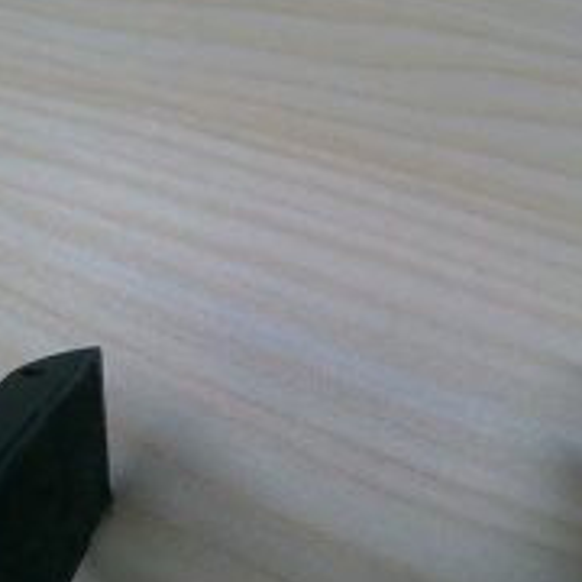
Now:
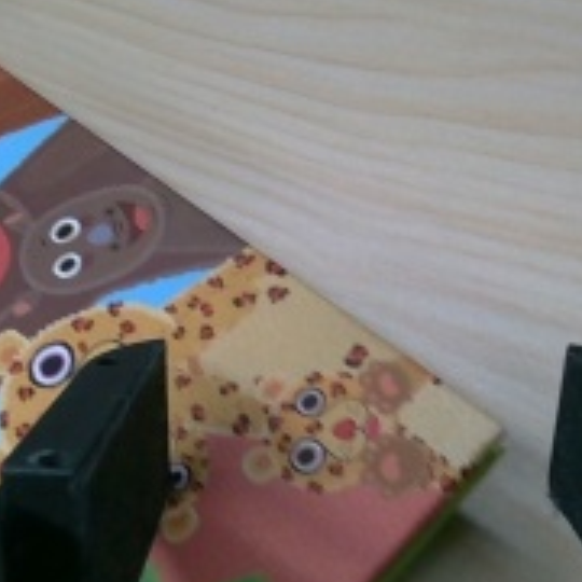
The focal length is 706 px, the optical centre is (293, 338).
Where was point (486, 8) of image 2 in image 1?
out of view
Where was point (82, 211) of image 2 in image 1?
out of view
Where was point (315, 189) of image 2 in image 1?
out of view
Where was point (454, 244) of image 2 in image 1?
out of view
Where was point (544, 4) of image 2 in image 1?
out of view
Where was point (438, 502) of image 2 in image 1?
moved
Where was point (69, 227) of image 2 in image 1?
out of view
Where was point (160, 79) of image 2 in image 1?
out of view
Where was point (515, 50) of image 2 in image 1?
out of view
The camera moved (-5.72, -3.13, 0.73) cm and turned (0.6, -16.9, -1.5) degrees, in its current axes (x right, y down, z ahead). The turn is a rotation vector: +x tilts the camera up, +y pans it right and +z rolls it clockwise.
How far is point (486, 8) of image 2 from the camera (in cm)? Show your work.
Match in image 1: out of view, so can't triangulate
Depth by eye: about 19.0 cm
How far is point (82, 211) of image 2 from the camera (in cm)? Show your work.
Match in image 1: out of view, so can't triangulate
Depth by eye: about 15.8 cm
